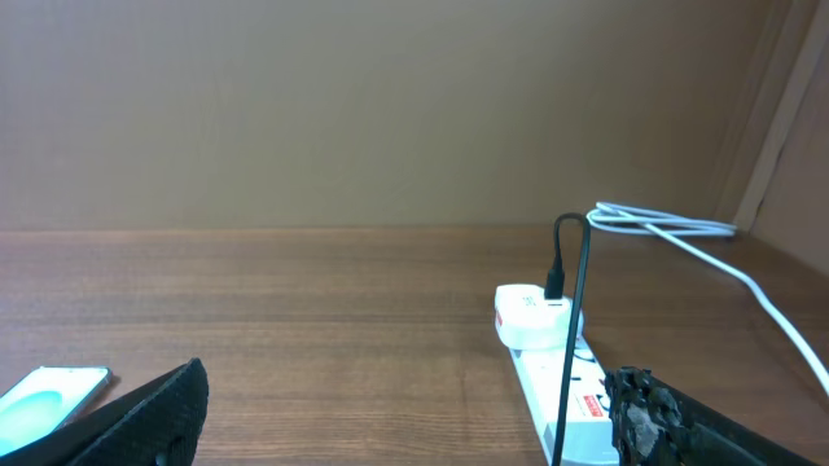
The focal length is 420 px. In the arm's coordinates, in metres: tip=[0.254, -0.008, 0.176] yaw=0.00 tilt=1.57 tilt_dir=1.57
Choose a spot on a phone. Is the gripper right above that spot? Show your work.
Phone: at (53, 394)
Going straight down, the gripper lands: below the image
Error right in the image ≈ -0.276 m
Error up in the image ≈ 0.167 m
Image right, in the arm's axes = (cos(yaw), sin(yaw)) = (cos(0.00), sin(0.00)) = (1.000, 0.000)
Image up, in the arm's axes = (-sin(yaw), cos(yaw)) = (0.000, 1.000)
Move = error right × image right + error up × image up = -0.276 × (1.000, 0.000) + 0.167 × (0.000, 1.000) = (-0.276, 0.167) m
Target = tip + move = (0.254, -0.008) + (-0.276, 0.167) = (-0.022, 0.159) m
Length of the move = √((-0.276)² + 0.167²) = 0.323 m
Lined up (within 0.02 m)? 0.323 ≥ 0.02, so no
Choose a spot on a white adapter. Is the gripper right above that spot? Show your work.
White adapter: at (531, 317)
Going straight down, the gripper lands: below the image
Error right in the image ≈ 0.100 m
Error up in the image ≈ 0.213 m
Image right, in the arm's axes = (cos(yaw), sin(yaw)) = (cos(0.00), sin(0.00)) = (1.000, 0.000)
Image up, in the arm's axes = (-sin(yaw), cos(yaw)) = (0.000, 1.000)
Move = error right × image right + error up × image up = 0.100 × (1.000, 0.000) + 0.213 × (0.000, 1.000) = (0.100, 0.213) m
Target = tip + move = (0.254, -0.008) + (0.100, 0.213) = (0.354, 0.205) m
Length of the move = √(0.100² + 0.213²) = 0.235 m
Lined up (within 0.02 m)? 0.235 ≥ 0.02, so no
